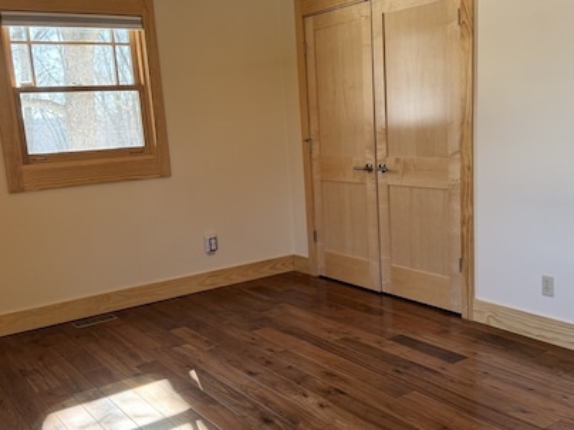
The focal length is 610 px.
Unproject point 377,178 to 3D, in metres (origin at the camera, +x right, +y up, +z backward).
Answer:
(0.63, 0.26, -4.28)

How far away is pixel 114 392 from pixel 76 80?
2.17 meters

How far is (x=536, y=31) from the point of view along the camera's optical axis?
316cm

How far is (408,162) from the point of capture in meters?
4.00

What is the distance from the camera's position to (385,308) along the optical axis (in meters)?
4.07

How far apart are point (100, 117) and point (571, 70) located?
9.81 ft

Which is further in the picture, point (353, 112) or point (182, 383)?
point (353, 112)

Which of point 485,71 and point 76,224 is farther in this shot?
point 76,224

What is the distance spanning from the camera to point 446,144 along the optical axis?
372cm

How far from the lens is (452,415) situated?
2.57 metres

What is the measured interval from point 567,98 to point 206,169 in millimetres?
2629

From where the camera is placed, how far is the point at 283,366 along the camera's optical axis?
3216 millimetres

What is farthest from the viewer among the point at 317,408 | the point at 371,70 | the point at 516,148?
the point at 371,70

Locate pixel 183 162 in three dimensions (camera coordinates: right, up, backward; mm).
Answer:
(-763, 389, -4620)

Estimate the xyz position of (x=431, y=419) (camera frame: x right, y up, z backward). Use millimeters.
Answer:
(610, -865, -2550)

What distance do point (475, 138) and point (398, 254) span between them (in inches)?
40.7

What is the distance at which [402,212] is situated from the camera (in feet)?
13.5

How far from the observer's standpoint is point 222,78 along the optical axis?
474 centimetres

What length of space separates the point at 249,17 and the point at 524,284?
9.51 feet

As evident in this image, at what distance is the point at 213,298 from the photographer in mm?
4566

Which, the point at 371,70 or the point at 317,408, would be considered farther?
the point at 371,70

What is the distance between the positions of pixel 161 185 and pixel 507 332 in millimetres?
2591

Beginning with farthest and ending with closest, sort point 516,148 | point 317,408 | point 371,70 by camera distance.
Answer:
1. point 371,70
2. point 516,148
3. point 317,408
